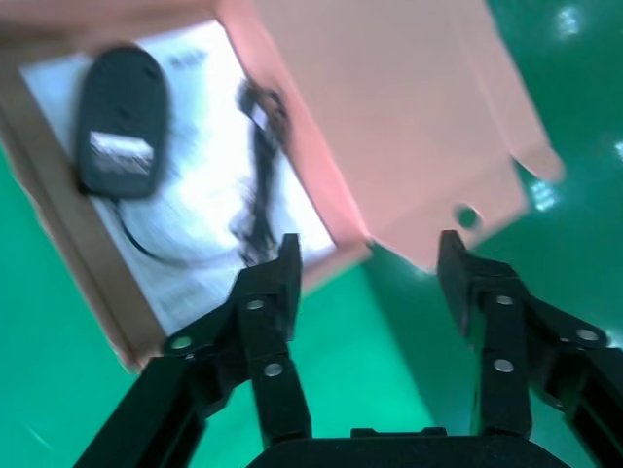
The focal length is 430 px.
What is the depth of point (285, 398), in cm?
8.6
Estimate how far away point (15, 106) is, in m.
0.282
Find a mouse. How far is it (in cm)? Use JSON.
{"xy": [123, 116], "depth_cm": 30.3}
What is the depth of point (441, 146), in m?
0.375
